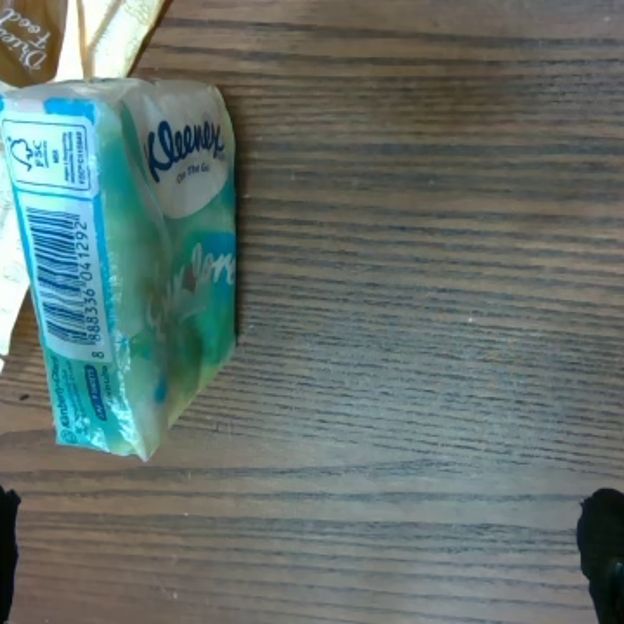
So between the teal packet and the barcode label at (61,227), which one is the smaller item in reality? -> the barcode label
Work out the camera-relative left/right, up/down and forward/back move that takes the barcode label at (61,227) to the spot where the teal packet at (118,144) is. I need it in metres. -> right: 0.012 m, up: 0.013 m, back: 0.006 m
